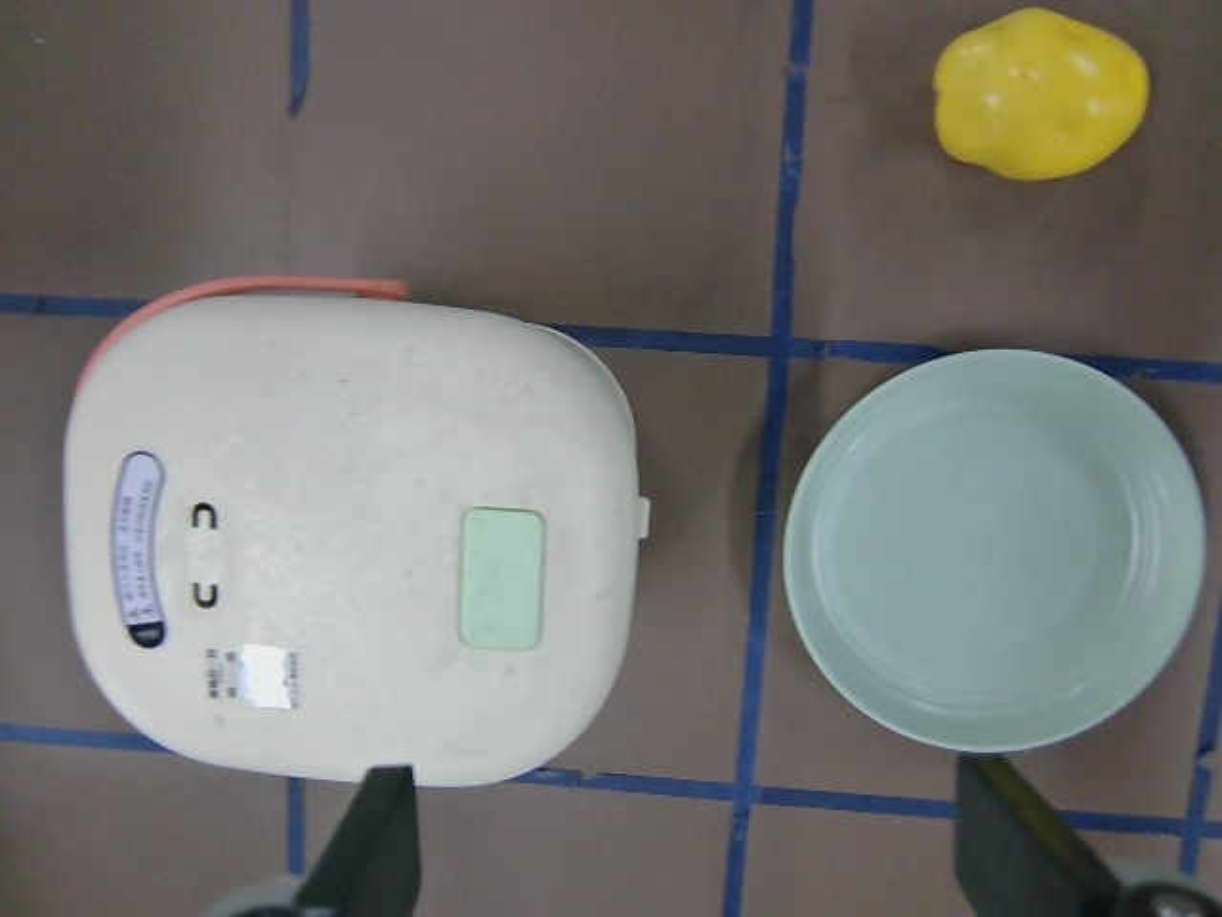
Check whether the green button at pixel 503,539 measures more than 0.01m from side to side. yes
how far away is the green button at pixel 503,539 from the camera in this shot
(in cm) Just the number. 27.4
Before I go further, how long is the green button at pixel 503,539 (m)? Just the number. 0.044
